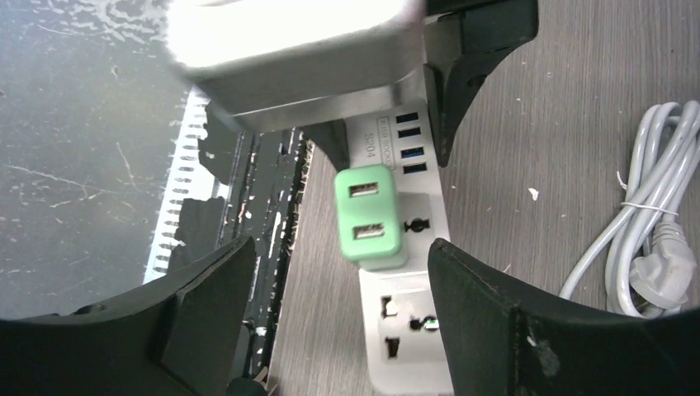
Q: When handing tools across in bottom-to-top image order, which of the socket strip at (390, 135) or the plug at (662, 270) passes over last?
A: The socket strip.
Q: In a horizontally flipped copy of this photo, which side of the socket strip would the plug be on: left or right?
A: Left.
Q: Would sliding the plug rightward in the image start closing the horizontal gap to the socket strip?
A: No.
